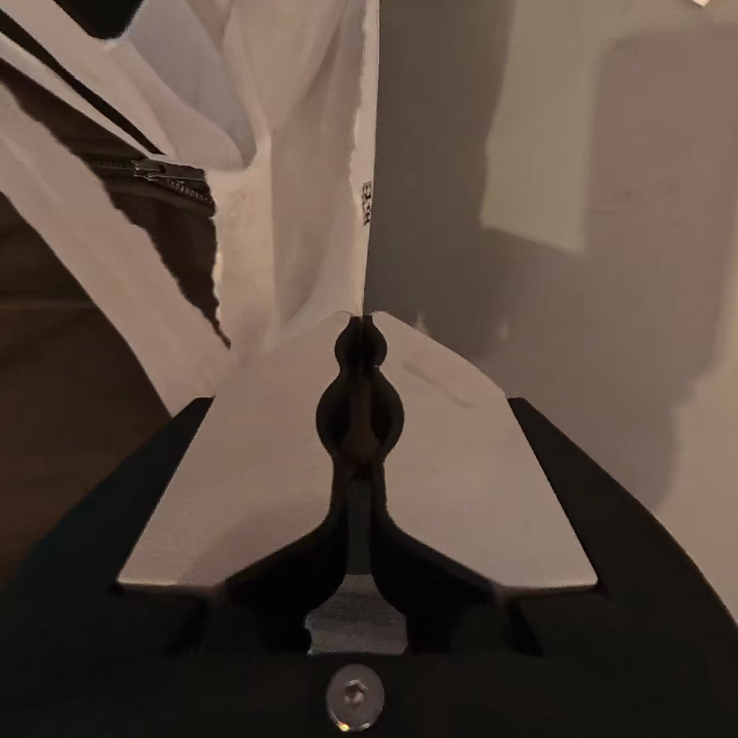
[request] What's the depth of the spot at pixel (383,210) in this frame? I need it in inches. Just the number.
[reply] 10.1
[request] How far is the spot at pixel (209,477) from where the picture was taken? I need it in inches. Just the number.
[reply] 3.1
[request] How far is it from the spot at pixel (212,554) over to the spot at pixel (403,269)? I need it in inches. Just the number.
[reply] 8.2
